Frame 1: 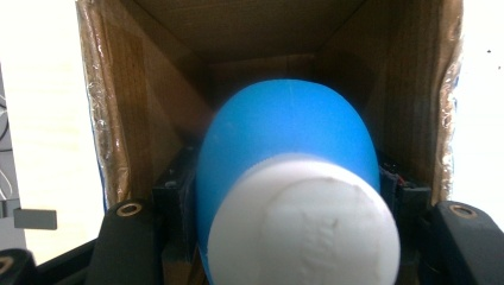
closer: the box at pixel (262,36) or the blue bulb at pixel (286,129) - the blue bulb
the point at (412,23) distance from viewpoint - 0.079 meters
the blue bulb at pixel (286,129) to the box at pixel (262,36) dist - 0.106 meters
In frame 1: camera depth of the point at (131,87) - 0.084 meters
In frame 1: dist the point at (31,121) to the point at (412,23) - 0.315 meters
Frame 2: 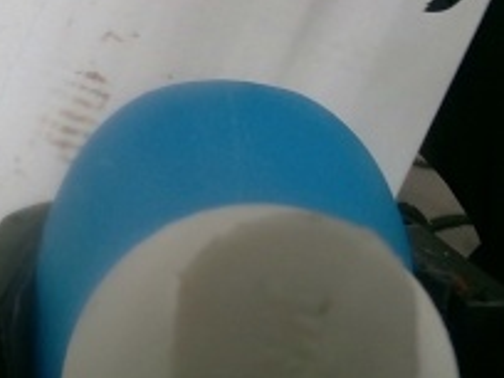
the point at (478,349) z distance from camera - 0.078 meters
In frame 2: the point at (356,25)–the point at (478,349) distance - 0.372 meters
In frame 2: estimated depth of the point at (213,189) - 0.067 meters
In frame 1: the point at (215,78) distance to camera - 0.229 meters
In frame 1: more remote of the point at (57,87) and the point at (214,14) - the point at (57,87)
